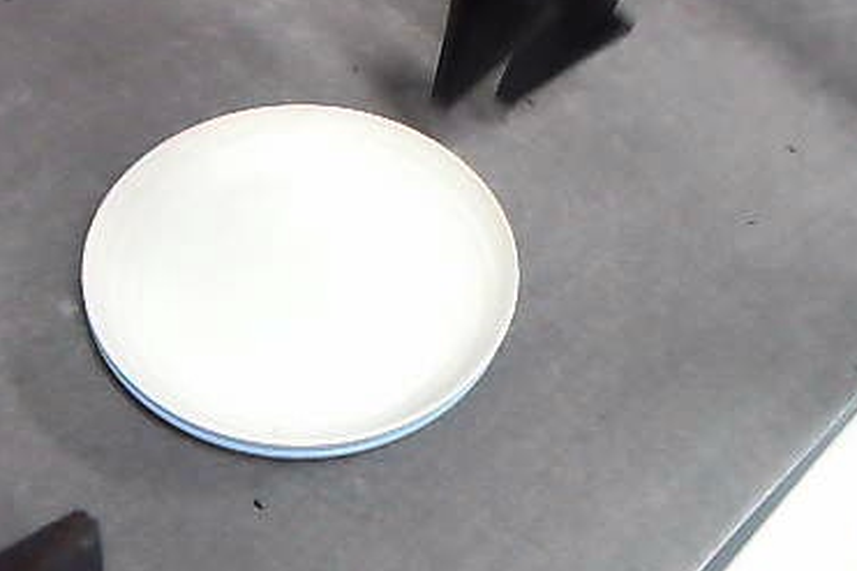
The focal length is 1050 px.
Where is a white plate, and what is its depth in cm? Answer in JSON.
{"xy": [299, 271], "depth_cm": 51.7}
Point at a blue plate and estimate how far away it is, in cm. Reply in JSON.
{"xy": [271, 438], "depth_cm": 46.4}
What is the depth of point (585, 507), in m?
0.483
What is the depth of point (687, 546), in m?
0.479
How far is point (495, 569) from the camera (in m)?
0.458
